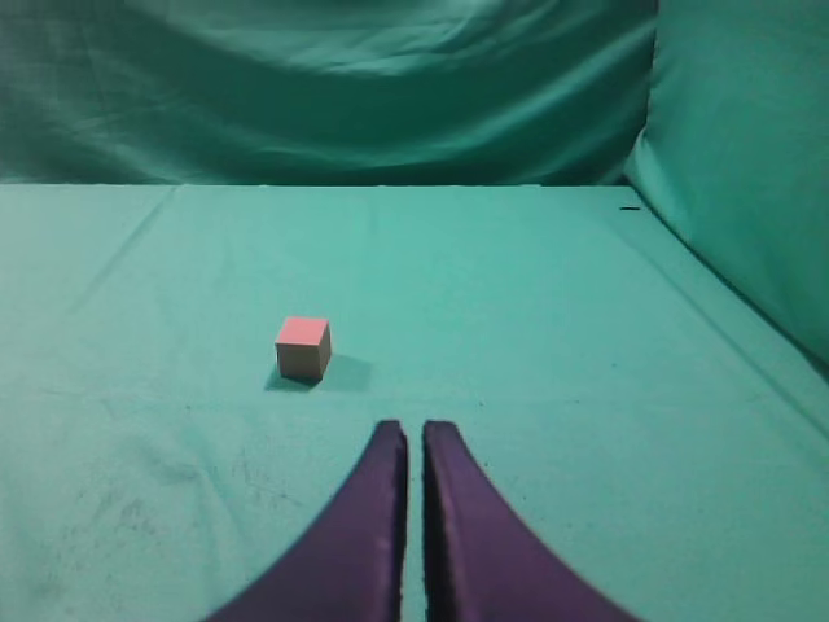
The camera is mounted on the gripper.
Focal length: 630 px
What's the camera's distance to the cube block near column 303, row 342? 0.442 m.
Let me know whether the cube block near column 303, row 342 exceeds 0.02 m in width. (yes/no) Yes.
